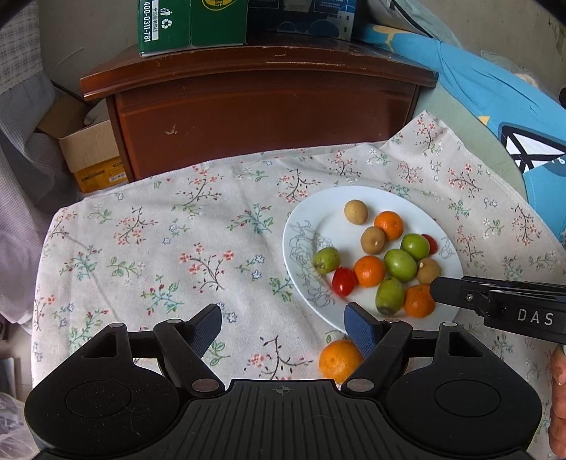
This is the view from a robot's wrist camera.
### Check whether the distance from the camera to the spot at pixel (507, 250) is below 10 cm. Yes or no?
no

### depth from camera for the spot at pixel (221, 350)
~19.8 cm

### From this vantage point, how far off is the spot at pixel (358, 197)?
~31.6 cm

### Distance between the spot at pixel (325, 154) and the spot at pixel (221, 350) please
~31.2 cm

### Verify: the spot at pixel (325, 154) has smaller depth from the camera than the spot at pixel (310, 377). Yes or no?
no

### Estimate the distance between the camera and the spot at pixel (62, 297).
~19.9 cm

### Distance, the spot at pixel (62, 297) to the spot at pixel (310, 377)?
~25.5 cm

